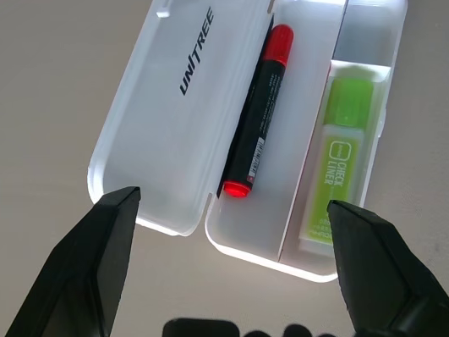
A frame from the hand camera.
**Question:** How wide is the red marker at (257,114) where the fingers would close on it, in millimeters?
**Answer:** ~20 mm.

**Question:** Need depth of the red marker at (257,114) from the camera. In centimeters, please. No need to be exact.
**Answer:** ~22 cm.

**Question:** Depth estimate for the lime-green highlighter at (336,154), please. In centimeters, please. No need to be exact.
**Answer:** ~20 cm.

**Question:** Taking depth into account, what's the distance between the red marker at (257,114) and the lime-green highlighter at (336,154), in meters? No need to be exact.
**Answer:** ~0.06 m.

